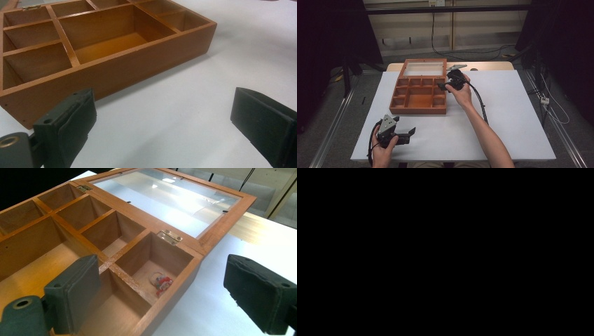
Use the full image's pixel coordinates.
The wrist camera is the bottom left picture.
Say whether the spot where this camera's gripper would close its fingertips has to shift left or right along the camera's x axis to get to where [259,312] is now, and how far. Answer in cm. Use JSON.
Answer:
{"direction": "right", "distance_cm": 4.3}

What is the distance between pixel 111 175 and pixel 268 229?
0.309 m

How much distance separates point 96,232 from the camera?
0.197 metres

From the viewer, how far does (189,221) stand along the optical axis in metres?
0.240

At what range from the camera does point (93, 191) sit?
0.241 m

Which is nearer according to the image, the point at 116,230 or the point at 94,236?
the point at 94,236

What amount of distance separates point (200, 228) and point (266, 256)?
9.5cm

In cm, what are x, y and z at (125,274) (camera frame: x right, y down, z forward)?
(-2.1, 2.1, 14.1)

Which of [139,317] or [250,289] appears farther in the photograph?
[139,317]

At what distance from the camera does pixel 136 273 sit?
0.640 feet

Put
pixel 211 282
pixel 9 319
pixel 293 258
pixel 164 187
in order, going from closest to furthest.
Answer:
pixel 9 319, pixel 211 282, pixel 293 258, pixel 164 187

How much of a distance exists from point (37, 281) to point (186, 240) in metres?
0.196

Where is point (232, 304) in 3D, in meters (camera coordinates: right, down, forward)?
(0.092, 0.058, 0.167)

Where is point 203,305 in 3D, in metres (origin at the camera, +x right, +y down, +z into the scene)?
(0.061, 0.060, 0.168)

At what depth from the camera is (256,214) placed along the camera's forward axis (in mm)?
1258

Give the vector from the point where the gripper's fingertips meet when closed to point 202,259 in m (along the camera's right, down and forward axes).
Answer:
(0.046, 0.001, 0.040)

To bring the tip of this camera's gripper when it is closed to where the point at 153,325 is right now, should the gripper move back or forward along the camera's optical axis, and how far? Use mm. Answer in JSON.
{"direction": "forward", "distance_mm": 19}

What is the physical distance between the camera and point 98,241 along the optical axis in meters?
0.209

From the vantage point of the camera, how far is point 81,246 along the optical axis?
178 mm

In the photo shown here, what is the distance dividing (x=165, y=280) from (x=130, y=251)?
0.160 feet

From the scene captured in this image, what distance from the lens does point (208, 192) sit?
0.276 metres

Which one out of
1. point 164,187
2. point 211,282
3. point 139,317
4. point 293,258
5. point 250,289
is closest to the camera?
point 250,289

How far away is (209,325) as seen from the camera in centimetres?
15.5

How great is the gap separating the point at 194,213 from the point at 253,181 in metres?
1.188

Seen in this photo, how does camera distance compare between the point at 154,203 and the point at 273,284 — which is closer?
the point at 273,284

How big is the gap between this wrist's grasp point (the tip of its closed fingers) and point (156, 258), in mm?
85

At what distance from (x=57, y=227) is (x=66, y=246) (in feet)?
0.101
